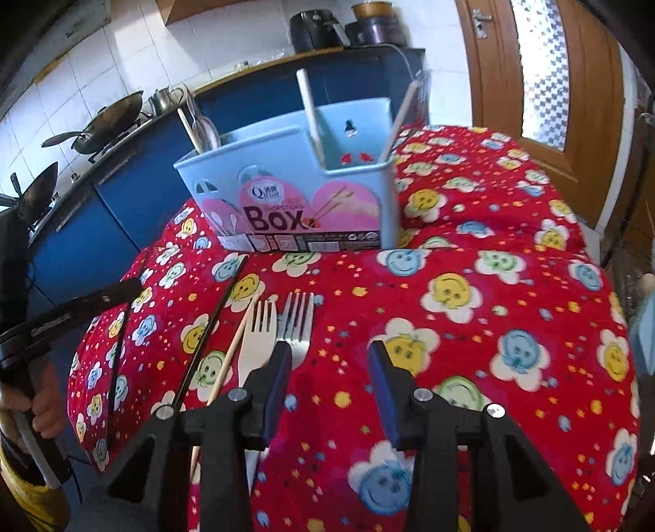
A string stretched from the metal fork at (298,323) to the box at (295,205) would measure 3.4 inches.
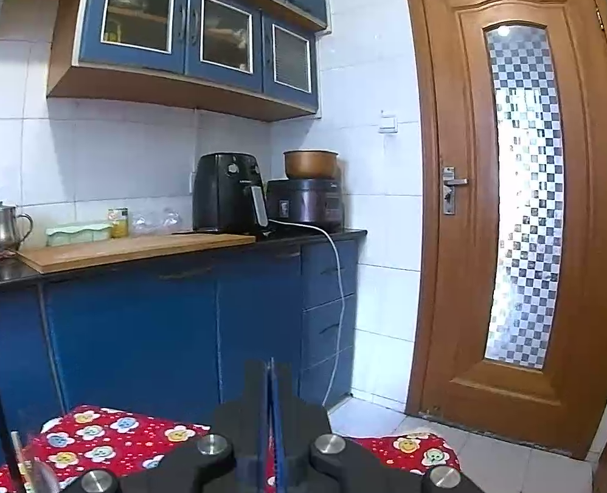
A string stretched from point (203,481) to the red flowered tablecloth at (117,433) would measure 19.3 inches.
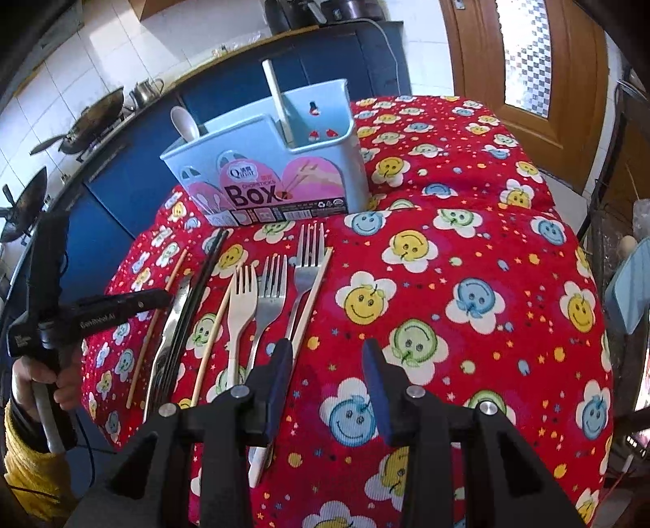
A string stretched from the white spoon at (185,122) to point (358,311) would measure 10.5 inches.
